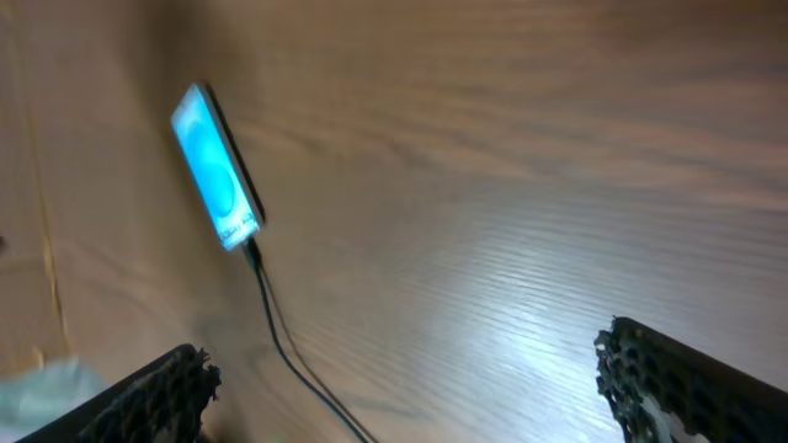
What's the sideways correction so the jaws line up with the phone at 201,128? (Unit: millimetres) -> Left by 178 mm
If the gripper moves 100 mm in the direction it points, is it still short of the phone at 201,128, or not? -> Yes
